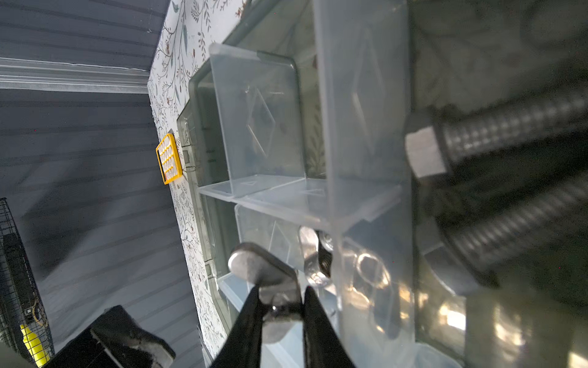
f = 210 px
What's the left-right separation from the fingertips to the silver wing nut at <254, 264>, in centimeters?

It comes to 1.1 centimeters to the left.

